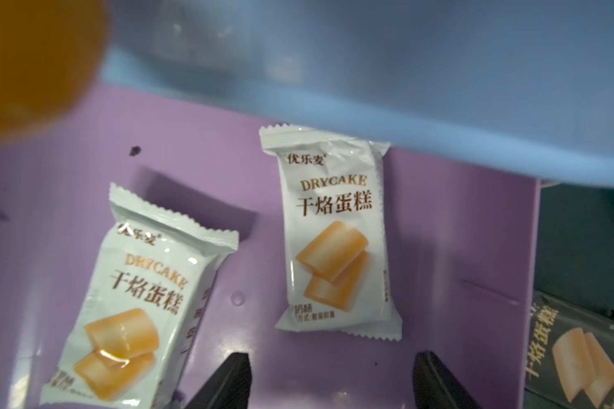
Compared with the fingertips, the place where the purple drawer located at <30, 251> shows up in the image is higher.
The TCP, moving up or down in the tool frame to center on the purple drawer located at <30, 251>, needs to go 2 centimeters up.
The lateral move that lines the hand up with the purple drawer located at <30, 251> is 13 centimeters to the left.
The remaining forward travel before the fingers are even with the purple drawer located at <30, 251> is 4 centimeters.
